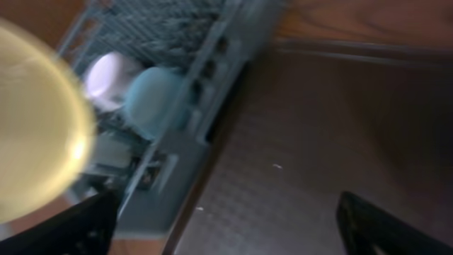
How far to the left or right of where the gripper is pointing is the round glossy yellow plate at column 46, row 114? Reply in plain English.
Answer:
16.7cm left, roughly.
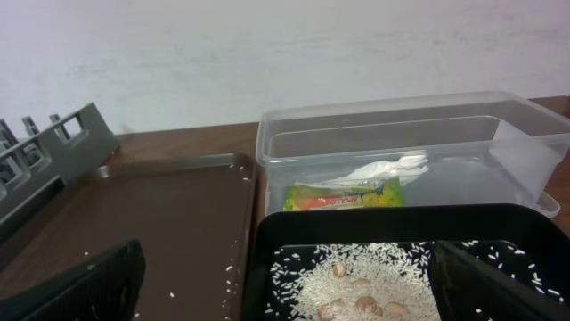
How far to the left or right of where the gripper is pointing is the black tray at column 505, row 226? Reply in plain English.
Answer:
21.7cm right, roughly.
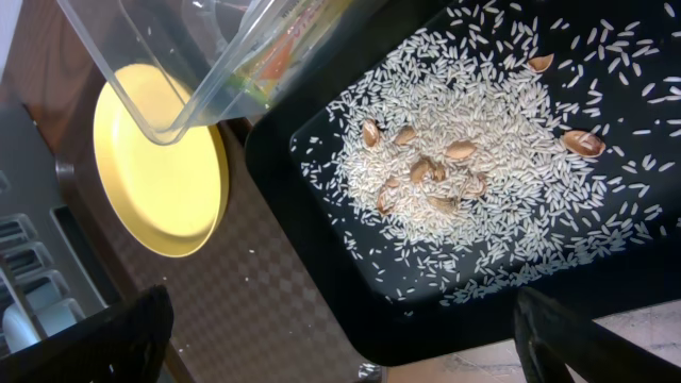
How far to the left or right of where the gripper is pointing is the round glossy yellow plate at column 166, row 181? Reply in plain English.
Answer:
17.6cm left, roughly.
